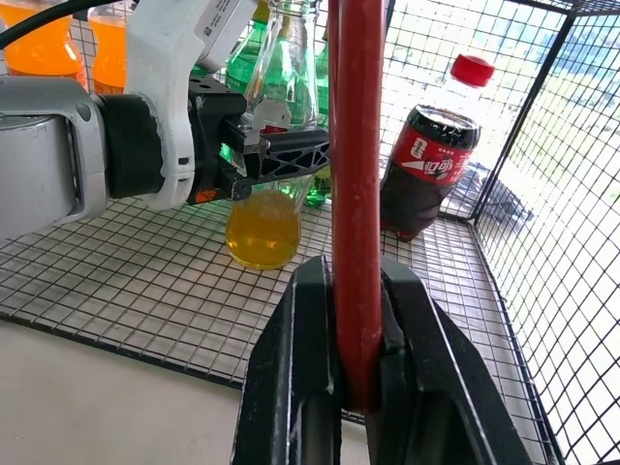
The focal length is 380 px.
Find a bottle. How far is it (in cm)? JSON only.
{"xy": [440, 135], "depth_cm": 29.0}
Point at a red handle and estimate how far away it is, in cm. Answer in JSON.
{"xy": [356, 19], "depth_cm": 5.7}
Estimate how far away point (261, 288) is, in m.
0.263
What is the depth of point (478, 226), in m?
0.390
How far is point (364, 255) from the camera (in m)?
0.061
